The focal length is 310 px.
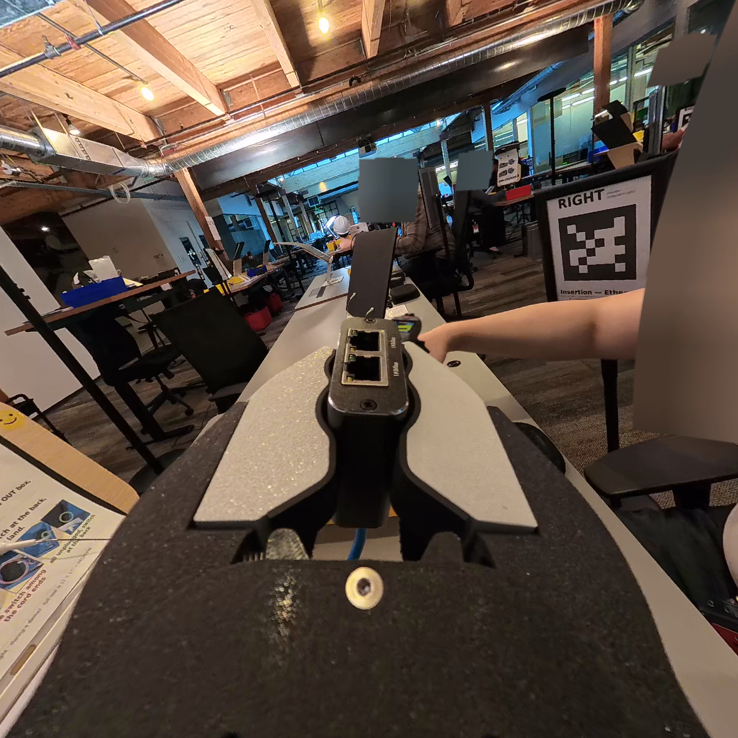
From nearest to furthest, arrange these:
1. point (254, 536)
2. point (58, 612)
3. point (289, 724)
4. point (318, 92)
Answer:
point (289, 724) < point (254, 536) < point (58, 612) < point (318, 92)

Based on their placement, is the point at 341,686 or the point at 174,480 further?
the point at 174,480

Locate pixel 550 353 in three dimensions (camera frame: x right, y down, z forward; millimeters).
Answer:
(268, -22, 458)

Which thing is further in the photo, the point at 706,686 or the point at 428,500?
the point at 706,686

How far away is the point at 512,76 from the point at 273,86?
12.418ft

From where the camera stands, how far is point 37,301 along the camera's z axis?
4449 mm

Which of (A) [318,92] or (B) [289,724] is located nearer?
(B) [289,724]

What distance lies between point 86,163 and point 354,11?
3.865m

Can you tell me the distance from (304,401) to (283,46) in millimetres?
5310

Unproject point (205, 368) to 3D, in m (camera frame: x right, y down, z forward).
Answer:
(-0.739, -0.004, 1.421)

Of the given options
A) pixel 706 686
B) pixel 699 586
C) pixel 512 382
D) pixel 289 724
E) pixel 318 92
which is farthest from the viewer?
pixel 318 92

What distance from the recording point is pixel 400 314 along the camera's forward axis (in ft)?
4.464

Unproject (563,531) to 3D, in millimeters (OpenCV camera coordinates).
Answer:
(39, 32, 62)

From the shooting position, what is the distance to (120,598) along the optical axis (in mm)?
51

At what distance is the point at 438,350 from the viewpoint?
487mm

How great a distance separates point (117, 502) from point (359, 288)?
864mm

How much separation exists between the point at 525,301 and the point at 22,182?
21.865ft

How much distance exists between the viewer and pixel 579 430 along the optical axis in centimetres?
137.6

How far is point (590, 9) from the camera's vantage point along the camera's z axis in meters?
4.248

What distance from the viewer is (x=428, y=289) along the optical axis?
228.0 centimetres

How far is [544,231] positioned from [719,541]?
0.668 m

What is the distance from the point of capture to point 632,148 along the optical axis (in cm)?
219.8

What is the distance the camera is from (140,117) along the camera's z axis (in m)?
4.805
